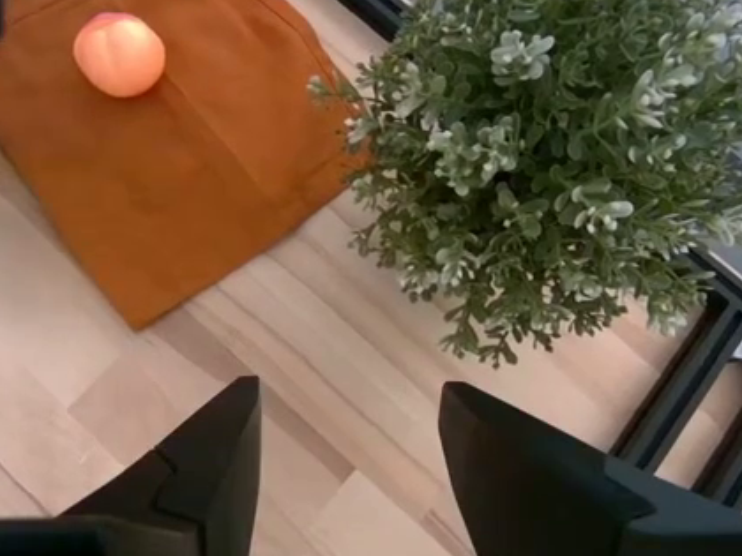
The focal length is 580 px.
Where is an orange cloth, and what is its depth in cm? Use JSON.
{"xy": [177, 175], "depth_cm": 38.0}
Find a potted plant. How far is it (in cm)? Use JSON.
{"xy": [562, 101], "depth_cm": 20.9}
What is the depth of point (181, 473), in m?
0.069
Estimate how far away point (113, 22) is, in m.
0.356
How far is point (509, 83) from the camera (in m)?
0.214
